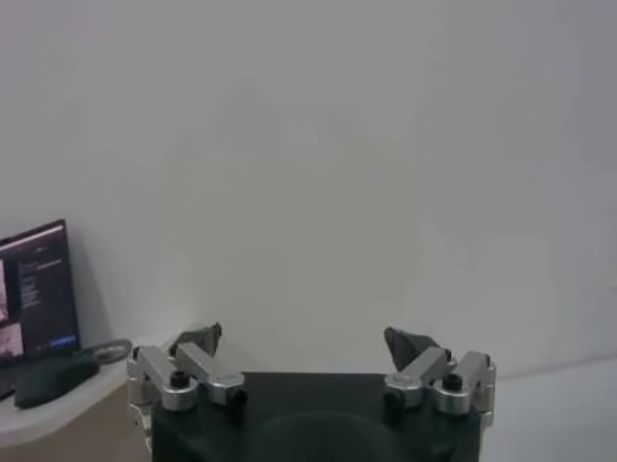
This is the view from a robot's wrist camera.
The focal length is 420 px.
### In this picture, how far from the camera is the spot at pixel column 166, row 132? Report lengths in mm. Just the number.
727

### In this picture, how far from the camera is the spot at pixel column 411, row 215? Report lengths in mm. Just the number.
638

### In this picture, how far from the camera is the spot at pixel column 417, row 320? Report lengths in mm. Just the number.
643

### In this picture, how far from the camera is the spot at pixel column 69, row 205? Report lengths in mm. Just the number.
781

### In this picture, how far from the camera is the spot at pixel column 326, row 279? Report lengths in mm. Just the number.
672

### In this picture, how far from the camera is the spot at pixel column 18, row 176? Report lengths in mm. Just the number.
807

